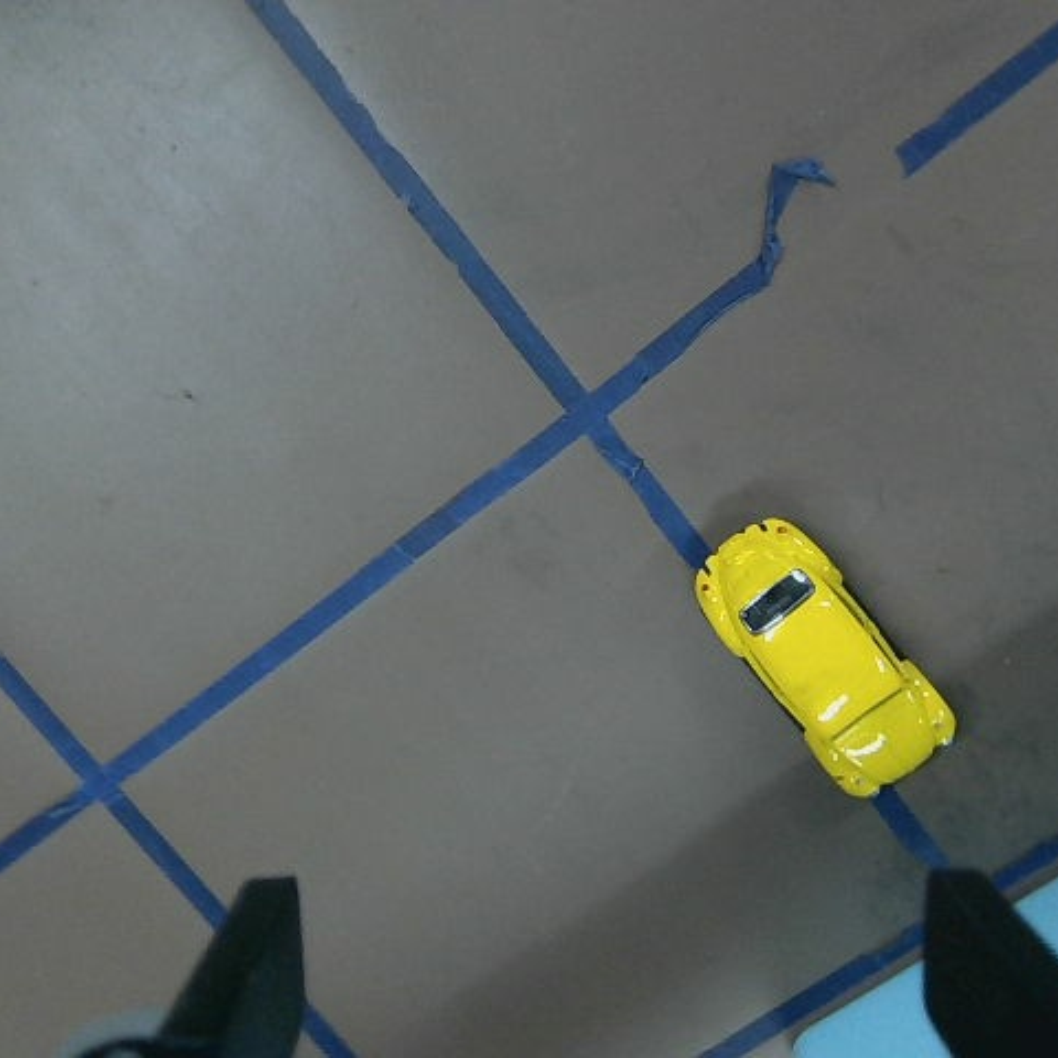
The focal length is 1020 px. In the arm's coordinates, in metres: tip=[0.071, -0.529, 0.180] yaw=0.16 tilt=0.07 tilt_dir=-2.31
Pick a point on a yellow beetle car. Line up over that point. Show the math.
Yellow beetle car: at (871, 717)
Where the gripper would land: (600, 623)
Error right in the image ≈ 0.087 m
Error up in the image ≈ -0.026 m
Image right, in the arm's axes = (cos(yaw), sin(yaw)) = (cos(0.16), sin(0.16)) = (0.987, 0.159)
Image up, in the arm's axes = (-sin(yaw), cos(yaw)) = (-0.159, 0.987)
Move = error right × image right + error up × image up = 0.087 × (0.987, 0.159) + (-0.026) × (-0.159, 0.987) = (0.090, -0.012) m
Goal = tip + move = (0.071, -0.529) + (0.090, -0.012) = (0.161, -0.541) m
Length of the move = √(0.090² + (-0.012)²) = 0.091 m
Lined up already (within 0.02 m)? 0.091 ≥ 0.02, so no
